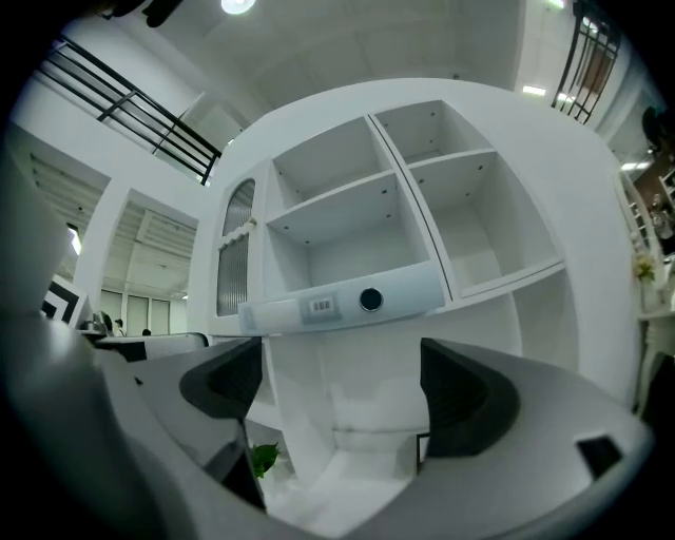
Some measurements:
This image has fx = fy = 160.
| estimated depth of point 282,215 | 44 centimeters |
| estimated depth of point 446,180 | 37 centimeters |
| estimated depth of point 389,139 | 37 centimeters |
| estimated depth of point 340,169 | 66 centimeters |
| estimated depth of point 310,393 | 42 centimeters |
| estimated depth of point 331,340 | 54 centimeters |
